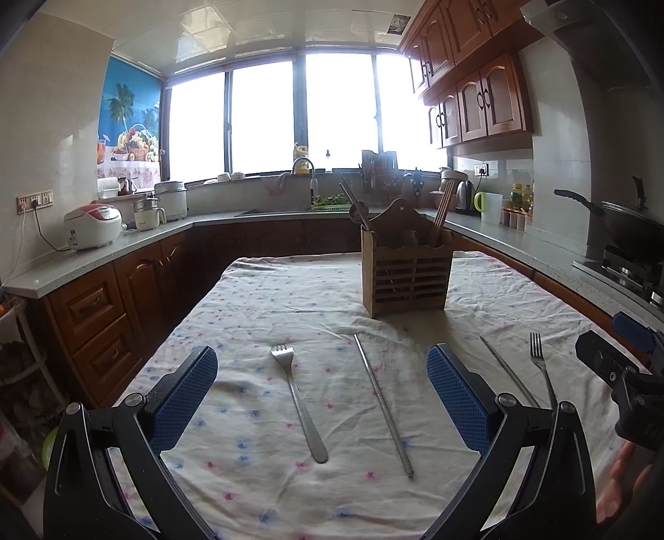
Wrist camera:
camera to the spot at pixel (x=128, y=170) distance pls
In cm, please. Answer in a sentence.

The camera is 148 cm from the spot at pixel (x=128, y=170).

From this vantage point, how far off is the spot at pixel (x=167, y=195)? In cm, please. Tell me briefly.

Approximately 157 cm.

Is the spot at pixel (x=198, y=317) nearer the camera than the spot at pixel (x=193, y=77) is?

yes

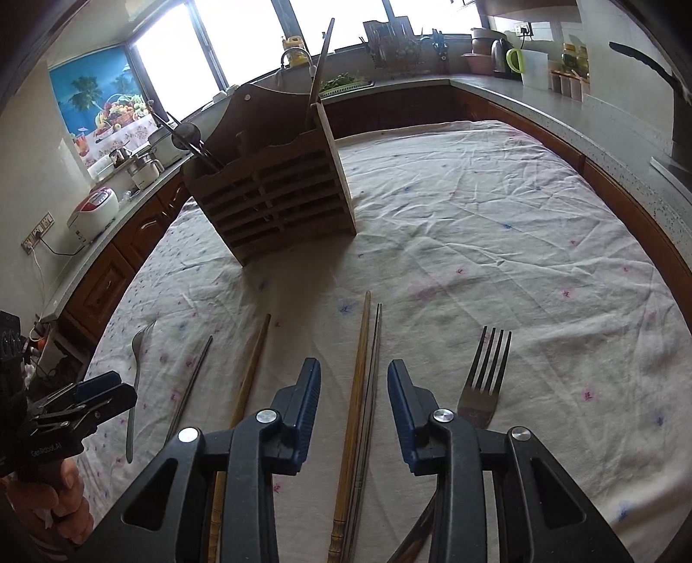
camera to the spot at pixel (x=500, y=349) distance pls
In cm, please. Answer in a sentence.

The camera is 15 cm from the spot at pixel (x=500, y=349).

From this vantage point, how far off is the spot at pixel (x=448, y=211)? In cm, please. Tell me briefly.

Approximately 26 cm.

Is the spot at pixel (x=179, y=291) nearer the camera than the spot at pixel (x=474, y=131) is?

yes

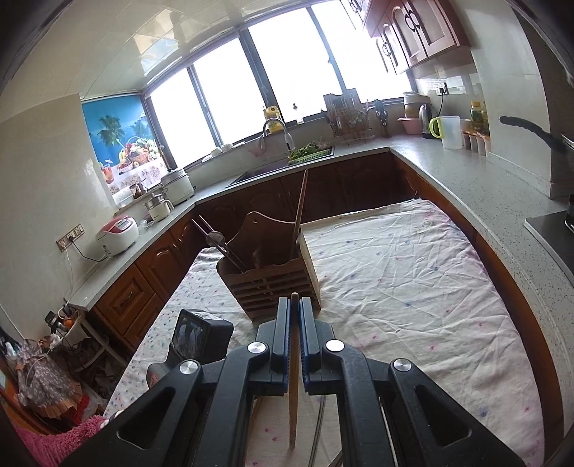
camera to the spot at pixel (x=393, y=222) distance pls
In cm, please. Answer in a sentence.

The camera is 53 cm from the spot at pixel (x=393, y=222).

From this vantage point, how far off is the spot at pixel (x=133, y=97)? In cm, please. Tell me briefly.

Approximately 156 cm.

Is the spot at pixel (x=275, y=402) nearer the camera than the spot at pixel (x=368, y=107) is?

yes

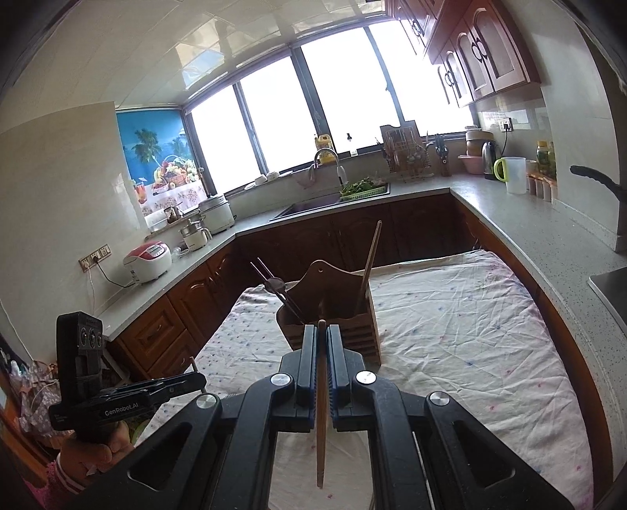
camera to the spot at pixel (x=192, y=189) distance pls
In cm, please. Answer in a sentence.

The camera is 208 cm from the spot at pixel (x=192, y=189).

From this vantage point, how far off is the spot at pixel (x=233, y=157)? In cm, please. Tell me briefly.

Approximately 214 cm.

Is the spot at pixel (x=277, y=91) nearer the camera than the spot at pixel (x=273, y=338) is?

no

